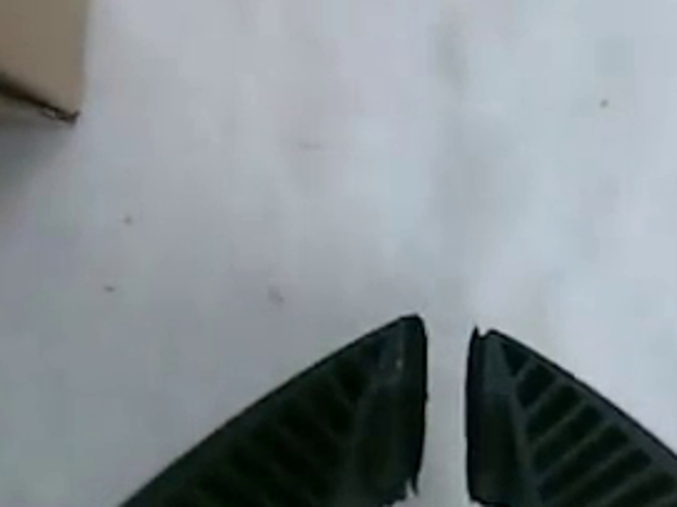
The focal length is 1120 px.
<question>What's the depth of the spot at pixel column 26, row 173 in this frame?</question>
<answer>It's about 15.7 cm away.</answer>
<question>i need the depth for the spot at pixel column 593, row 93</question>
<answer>It's roughly 15.0 cm from the lens.</answer>
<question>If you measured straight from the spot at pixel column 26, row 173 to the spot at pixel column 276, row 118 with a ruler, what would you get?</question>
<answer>Just about 3.4 cm.</answer>
